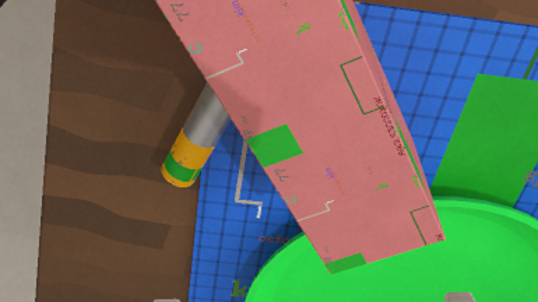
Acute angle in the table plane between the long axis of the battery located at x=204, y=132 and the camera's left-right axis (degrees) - 63°
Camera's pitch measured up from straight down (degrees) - 39°
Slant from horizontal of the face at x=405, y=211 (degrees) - 0°
